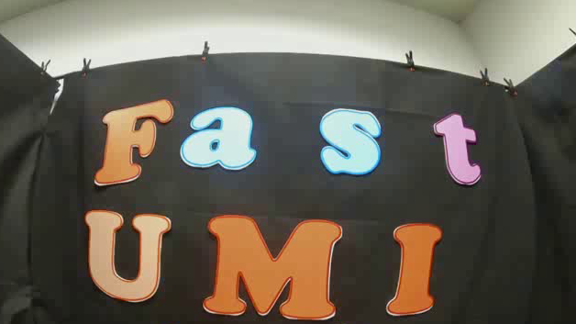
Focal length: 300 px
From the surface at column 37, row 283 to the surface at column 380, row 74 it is 56 in.
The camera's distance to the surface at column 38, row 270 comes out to 26 in.
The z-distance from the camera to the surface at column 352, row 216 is 31 in.
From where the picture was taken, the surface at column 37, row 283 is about 26 in away.
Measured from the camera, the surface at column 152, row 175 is 32 in away.
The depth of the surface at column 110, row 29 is 49 in.
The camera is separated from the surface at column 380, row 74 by 39 in.
